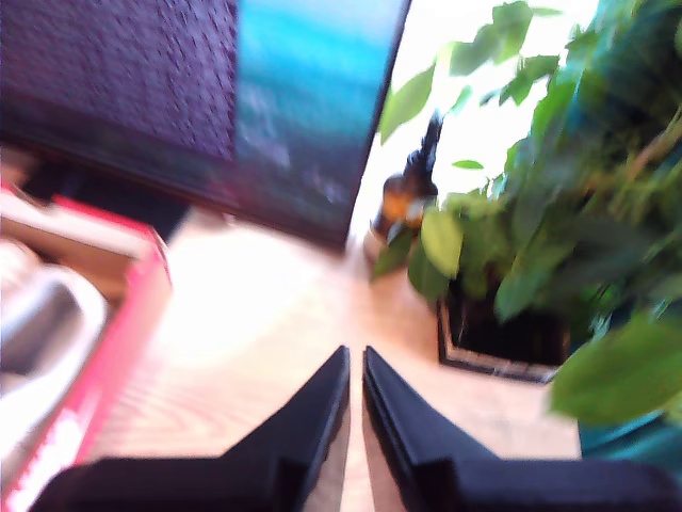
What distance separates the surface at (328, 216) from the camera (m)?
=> 0.390 meters.
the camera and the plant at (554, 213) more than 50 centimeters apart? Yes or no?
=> No.
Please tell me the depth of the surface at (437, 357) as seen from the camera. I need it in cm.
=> 49.3 centimeters.
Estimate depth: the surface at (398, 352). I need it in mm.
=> 489 millimeters.
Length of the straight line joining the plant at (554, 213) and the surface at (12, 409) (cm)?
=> 37.9 centimeters.
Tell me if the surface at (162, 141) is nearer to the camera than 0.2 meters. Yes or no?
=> No.
